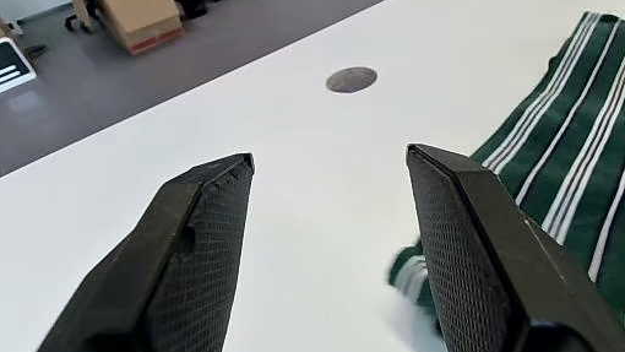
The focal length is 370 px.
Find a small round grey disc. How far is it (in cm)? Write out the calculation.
Pixel: (352, 81)
Opposite edges: (326, 80), (375, 80)
Size in the image = 375 − 326 = 49 px
Physical size ≈ 5.6 cm
Distance from the camera = focal length × physical size ÷ size in the image = 370 × 5.6 ÷ 49 = 42.3 cm
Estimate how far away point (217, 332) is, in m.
0.074
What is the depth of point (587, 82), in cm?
31.6
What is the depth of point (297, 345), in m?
0.201
